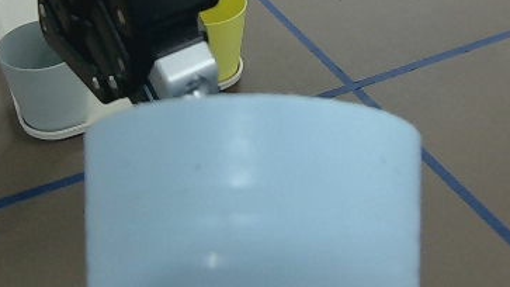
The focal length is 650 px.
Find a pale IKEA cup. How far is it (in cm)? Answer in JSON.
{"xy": [253, 220], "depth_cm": 13.5}
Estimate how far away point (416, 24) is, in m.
0.721
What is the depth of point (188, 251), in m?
0.136
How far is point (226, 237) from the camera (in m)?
0.135
